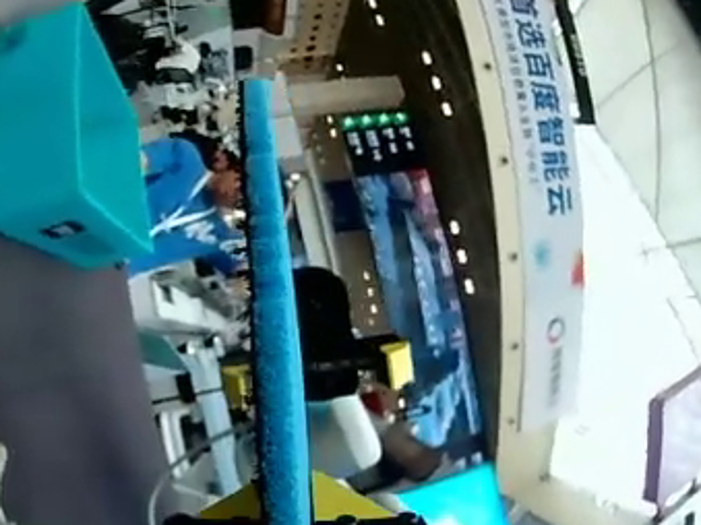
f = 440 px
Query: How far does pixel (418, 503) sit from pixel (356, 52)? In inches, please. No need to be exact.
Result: 302in
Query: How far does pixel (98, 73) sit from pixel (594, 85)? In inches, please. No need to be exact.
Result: 256in
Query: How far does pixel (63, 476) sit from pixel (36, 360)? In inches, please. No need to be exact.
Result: 6in
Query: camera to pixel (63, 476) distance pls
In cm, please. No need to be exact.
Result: 42cm
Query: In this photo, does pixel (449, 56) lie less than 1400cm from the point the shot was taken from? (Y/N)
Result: Y
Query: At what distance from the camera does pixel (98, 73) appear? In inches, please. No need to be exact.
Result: 23in
